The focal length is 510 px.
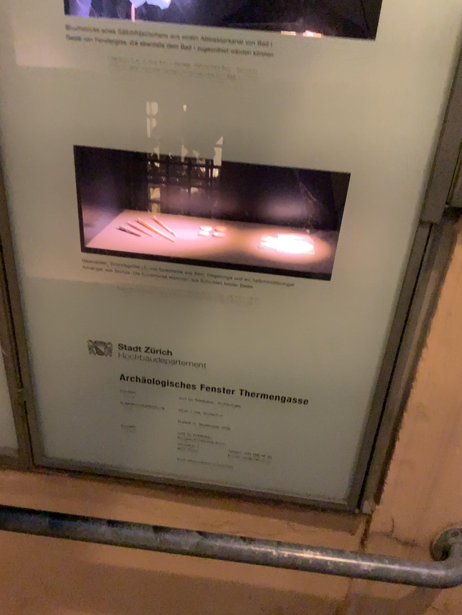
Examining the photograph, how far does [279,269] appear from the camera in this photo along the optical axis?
0.75 metres

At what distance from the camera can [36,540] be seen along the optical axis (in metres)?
1.07

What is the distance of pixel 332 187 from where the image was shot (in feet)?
2.94

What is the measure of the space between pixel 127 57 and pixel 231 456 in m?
0.65

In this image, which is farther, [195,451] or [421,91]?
[195,451]

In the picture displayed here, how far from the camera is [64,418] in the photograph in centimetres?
91

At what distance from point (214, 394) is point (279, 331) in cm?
16

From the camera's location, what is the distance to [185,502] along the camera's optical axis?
38.6 inches

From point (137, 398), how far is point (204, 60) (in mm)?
537

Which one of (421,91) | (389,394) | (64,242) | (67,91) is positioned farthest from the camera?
(389,394)

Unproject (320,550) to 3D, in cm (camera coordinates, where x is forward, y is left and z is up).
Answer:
(93, -16, -46)

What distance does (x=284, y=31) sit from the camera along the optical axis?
25.5 inches

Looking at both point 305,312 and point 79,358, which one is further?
point 79,358

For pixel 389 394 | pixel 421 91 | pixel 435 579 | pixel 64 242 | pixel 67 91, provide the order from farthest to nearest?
pixel 435 579 → pixel 389 394 → pixel 64 242 → pixel 67 91 → pixel 421 91

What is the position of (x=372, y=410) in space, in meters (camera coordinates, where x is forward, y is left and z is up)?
(0.81, -0.23, -0.17)

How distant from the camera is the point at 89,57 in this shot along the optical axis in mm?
630

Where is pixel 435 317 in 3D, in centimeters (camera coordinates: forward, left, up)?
(74, -30, -2)

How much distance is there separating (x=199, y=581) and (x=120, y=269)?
72 cm

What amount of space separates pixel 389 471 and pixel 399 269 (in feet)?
1.26

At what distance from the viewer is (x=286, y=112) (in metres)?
0.63

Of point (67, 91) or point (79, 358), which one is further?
point (79, 358)

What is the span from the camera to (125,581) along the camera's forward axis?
1.10 metres

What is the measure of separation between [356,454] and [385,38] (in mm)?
623
